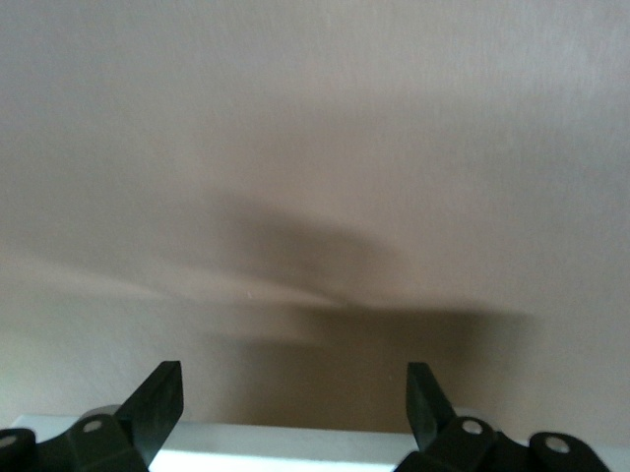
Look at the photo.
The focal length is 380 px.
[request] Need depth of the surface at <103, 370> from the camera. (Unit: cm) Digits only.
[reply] 25.1
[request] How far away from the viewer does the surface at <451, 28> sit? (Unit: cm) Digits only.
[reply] 13.7
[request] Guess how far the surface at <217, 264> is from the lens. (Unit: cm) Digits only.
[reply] 19.9
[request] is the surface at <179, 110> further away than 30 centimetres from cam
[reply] no
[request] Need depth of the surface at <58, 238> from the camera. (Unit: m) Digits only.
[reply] 0.202
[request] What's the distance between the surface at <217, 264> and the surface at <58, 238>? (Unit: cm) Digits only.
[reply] 8.7
